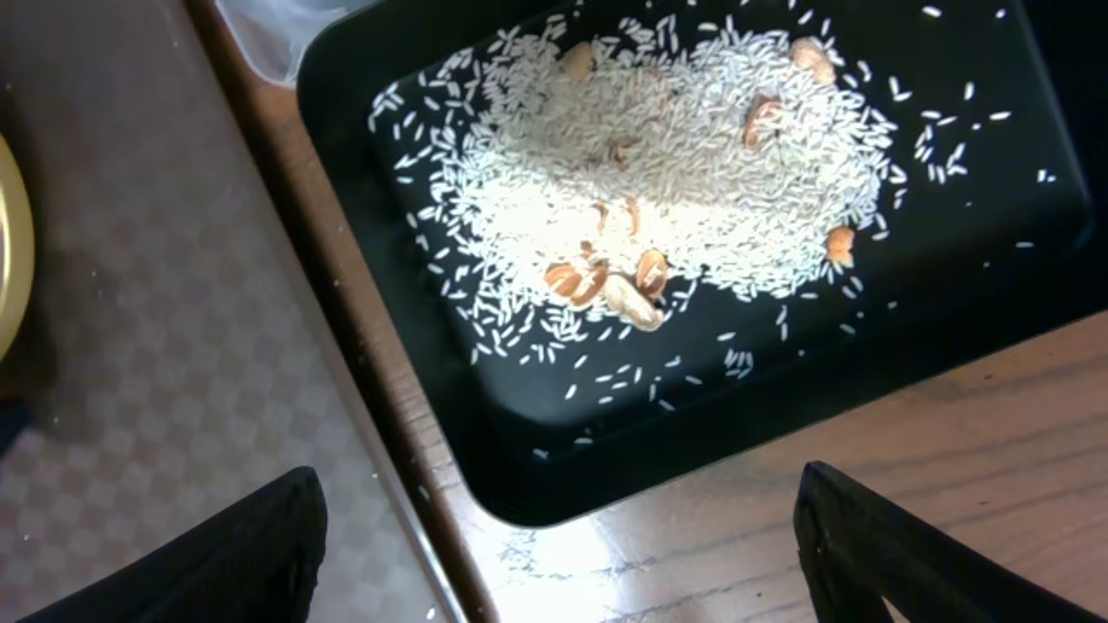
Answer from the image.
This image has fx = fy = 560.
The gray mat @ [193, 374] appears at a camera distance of 23.8 centimeters.
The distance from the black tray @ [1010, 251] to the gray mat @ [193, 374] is 33.6 centimeters.
